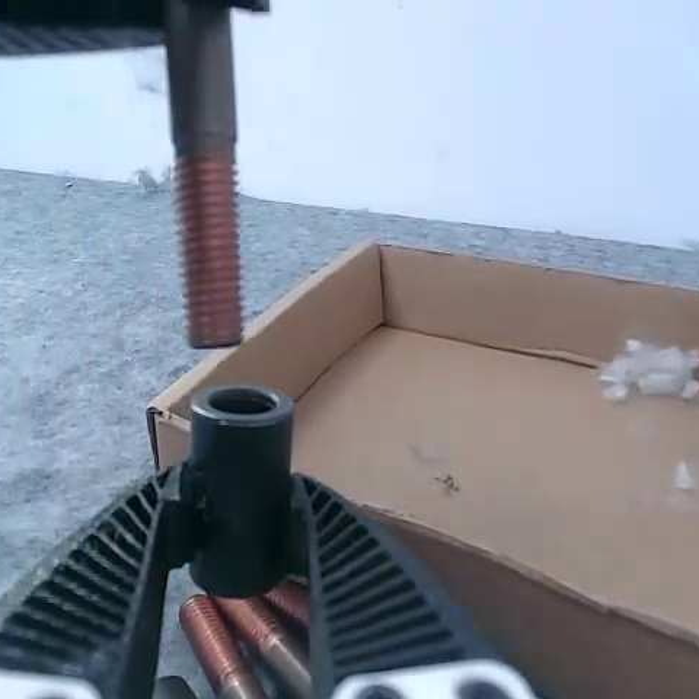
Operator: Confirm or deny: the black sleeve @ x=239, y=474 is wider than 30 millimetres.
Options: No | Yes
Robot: No
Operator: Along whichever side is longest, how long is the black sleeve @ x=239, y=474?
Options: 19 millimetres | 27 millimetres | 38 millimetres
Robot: 38 millimetres
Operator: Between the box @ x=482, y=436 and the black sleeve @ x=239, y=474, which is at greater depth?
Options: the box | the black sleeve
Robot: the box
